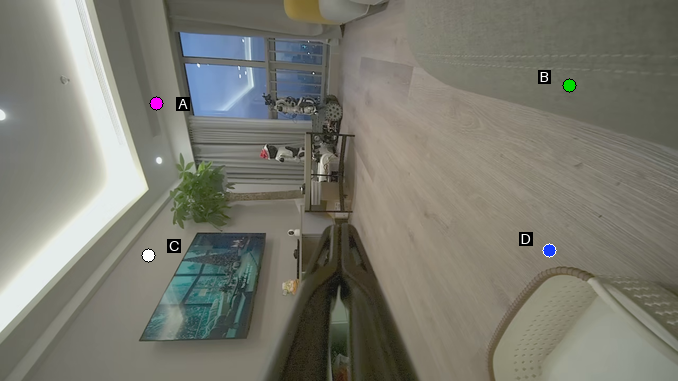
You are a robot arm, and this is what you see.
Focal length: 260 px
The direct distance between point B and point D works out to 0.43 m.
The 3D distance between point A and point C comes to 2.10 m.
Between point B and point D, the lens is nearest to point B.
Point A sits 3.49 m from the camera.
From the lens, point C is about 2.59 m away.
